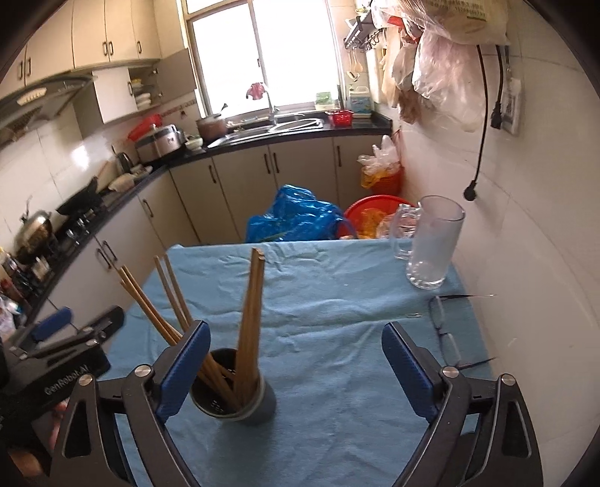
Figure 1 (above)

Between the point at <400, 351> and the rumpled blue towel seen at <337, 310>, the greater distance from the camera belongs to the rumpled blue towel seen at <337, 310>.
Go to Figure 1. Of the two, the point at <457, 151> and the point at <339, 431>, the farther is the point at <457, 151>.
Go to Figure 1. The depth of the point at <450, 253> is 32 cm.
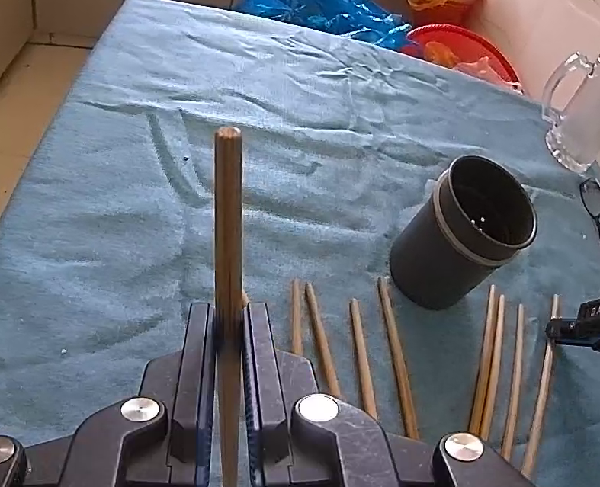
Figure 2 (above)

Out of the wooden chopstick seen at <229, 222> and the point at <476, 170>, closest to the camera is the wooden chopstick seen at <229, 222>.
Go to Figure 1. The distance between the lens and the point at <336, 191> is 136 cm.
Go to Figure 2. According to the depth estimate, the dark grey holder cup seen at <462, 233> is 30 cm from the camera.
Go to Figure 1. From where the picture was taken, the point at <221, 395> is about 22 cm away.
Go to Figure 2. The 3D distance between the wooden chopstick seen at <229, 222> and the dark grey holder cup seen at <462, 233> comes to 23 cm.
